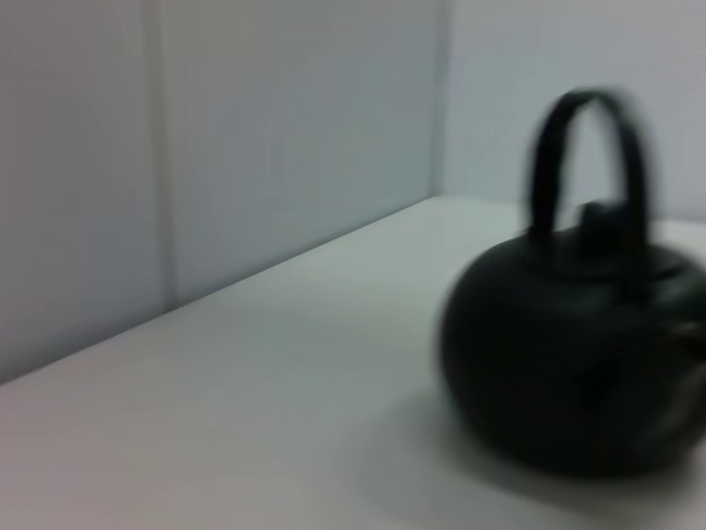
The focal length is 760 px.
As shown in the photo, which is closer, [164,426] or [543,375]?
[543,375]

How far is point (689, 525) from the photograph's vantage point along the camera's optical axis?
0.978 ft

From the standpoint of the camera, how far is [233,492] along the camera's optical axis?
323 mm

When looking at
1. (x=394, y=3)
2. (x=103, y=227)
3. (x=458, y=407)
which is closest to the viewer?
(x=458, y=407)

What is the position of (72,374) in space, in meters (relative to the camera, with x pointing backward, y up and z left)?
(-0.436, -0.062, 0.158)

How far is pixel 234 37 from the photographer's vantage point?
540mm

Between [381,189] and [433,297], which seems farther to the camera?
[381,189]

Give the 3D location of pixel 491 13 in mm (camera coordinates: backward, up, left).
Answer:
(-779, 253, -139)

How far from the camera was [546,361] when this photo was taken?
0.299m

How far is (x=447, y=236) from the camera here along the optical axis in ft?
2.295

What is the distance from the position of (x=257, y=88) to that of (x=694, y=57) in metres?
0.403

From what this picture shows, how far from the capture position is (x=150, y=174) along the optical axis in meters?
0.496

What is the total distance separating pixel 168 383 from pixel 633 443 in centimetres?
24.5

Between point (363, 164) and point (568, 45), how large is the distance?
0.234 metres

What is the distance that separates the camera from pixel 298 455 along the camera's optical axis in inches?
13.79

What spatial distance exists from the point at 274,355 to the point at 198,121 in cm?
17.6

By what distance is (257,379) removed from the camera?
42.5cm
